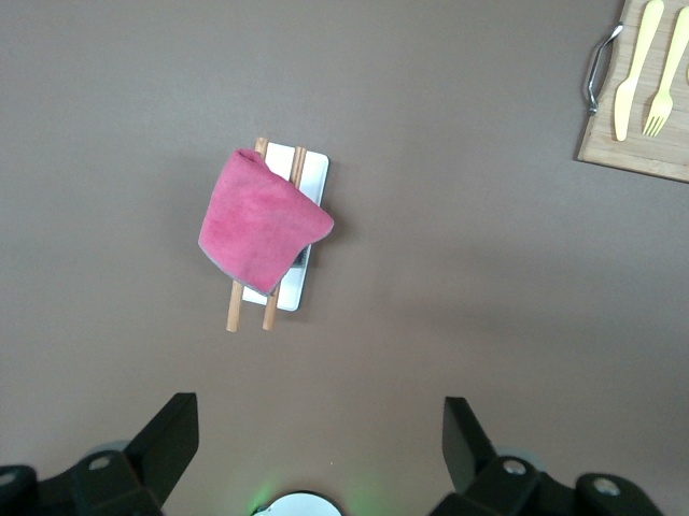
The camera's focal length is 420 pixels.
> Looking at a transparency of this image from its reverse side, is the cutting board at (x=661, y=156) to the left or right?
left
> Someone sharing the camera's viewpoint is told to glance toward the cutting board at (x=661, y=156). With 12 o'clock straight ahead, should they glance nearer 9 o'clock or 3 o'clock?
3 o'clock
